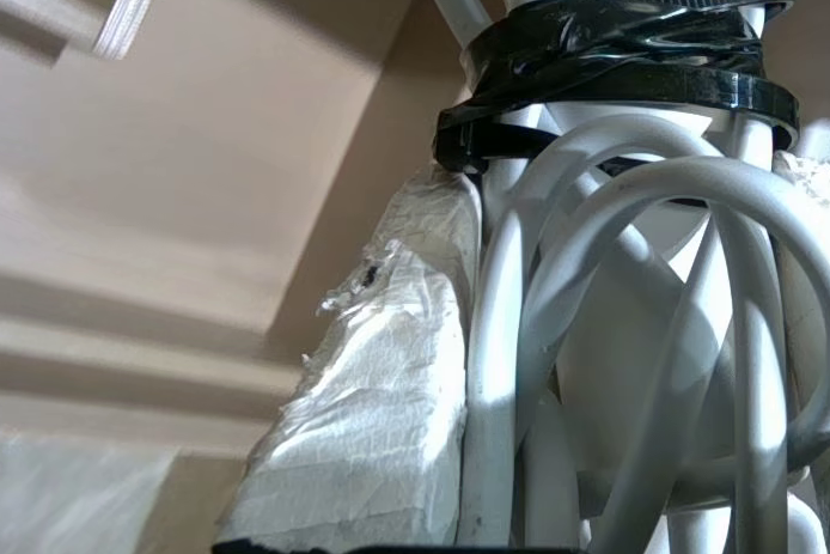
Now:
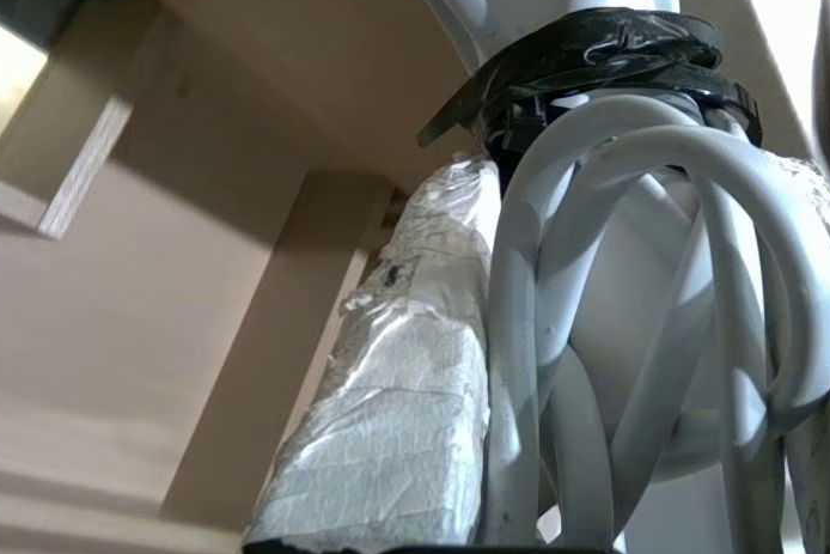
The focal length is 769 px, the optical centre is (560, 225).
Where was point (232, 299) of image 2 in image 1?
[336, 122]
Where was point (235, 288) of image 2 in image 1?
[334, 108]
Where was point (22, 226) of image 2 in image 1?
[88, 38]
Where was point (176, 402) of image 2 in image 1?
[279, 230]
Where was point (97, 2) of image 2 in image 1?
out of view
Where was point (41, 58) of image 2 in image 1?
out of view
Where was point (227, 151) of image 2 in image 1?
out of view
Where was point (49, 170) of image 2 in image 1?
out of view
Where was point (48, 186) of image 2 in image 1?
out of view
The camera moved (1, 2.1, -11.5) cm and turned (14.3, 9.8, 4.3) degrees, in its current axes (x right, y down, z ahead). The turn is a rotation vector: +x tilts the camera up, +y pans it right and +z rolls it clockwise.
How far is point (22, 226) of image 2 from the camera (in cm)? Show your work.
In image 1: (88, 38)
Lens distortion: small
Corrected for the turn = (88, 38) rotated by (-14.3, -9.8, -4.3) degrees = (-108, 267)
Disparity in x = -108 - 22 = -130 px
Pixels from centre = -108 - 560 = -668 px
Depth = (focal length * move right - pixels from centre * move ahead) / disparity = (769 * 1 - (-668) * (-11.5)) / (-130) = (769 - 7682) / (-130) = -6913 / (-130) = 53.2 cm
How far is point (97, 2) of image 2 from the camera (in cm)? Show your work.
In image 1: out of view, so can't triangulate
Depth by eye: about 63.0 cm
